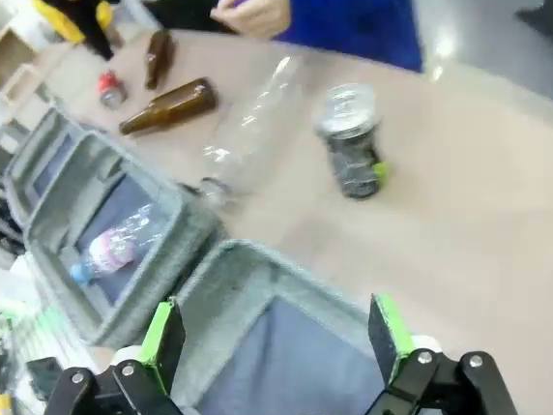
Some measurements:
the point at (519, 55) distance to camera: 51 in
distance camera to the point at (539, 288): 11 in
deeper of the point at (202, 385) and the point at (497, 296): the point at (202, 385)
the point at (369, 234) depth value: 15 in
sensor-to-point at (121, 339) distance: 14 in
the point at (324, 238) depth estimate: 16 in
